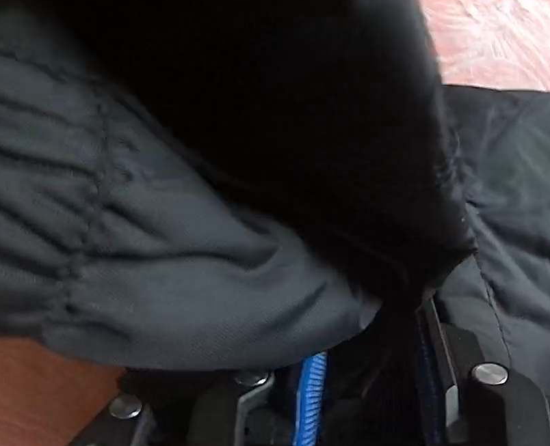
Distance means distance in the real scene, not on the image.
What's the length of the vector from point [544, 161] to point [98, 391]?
283 mm.
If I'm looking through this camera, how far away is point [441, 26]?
361 mm.
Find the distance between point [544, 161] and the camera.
192 mm.
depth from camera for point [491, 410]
61 mm.
